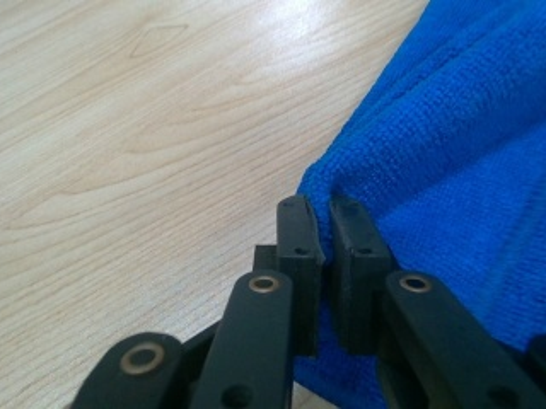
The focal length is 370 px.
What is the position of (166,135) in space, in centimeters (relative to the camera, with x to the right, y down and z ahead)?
(-4.3, -2.8, 15.2)

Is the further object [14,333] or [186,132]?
[186,132]

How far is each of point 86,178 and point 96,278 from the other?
1.71 inches

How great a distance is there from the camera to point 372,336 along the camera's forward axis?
0.251ft

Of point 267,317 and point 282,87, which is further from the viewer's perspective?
point 282,87

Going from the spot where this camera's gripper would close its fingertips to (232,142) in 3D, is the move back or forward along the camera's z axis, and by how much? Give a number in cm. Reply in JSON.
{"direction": "forward", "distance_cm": 3.3}

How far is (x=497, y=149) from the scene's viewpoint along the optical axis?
11.2cm

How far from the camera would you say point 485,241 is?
0.097 meters

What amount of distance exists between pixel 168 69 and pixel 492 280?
0.502ft

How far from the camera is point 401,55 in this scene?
14.6cm

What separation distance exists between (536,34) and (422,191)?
0.057 m

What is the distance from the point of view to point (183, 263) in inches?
4.96

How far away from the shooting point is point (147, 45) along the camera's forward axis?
0.588 ft

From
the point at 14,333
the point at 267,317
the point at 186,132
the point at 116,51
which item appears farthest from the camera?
the point at 116,51

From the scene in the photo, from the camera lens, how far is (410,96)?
0.345 ft

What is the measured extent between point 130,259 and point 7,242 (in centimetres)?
5.1

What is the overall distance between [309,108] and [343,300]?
0.092 m

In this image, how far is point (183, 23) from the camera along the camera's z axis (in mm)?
183

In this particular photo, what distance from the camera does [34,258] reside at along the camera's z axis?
0.135 meters

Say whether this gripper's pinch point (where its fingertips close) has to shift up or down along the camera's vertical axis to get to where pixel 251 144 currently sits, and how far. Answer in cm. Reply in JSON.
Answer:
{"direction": "up", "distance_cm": 3.1}

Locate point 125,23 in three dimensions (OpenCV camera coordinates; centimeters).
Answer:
(-7.5, -9.3, 19.0)

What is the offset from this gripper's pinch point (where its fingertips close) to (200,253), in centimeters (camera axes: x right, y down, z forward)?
(-3.6, 0.9, 1.3)

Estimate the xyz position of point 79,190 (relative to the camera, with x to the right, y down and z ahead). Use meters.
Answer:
(-0.076, -0.006, 0.146)

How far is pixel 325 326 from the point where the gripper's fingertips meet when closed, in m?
0.033

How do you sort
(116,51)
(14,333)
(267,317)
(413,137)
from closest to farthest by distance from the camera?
(267,317), (413,137), (14,333), (116,51)

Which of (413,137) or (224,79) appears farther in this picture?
(224,79)

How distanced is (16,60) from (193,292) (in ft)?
0.522
